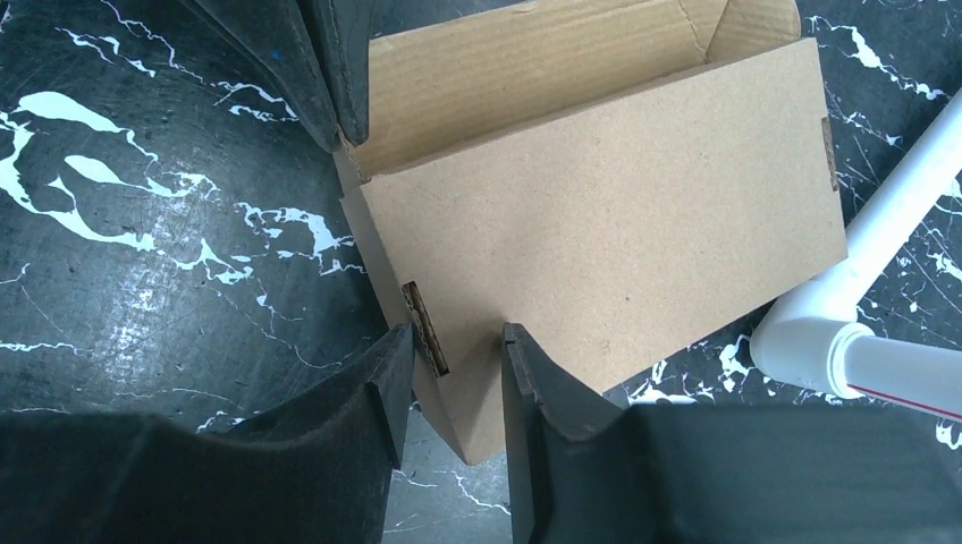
To land on the brown cardboard paper box seen at (592, 198), should the white cylinder seen at (903, 373) move up or down on screen?
up
Which direction should the gripper move sideways to give the white cylinder seen at (903, 373) a wide berth?
left
Measured against the brown cardboard paper box seen at (592, 198), does the white cylinder seen at (903, 373) sit left or right in the frame?
right
Moving forward 2 inches, would the gripper's fingertips stop short of the brown cardboard paper box seen at (592, 198)?
No
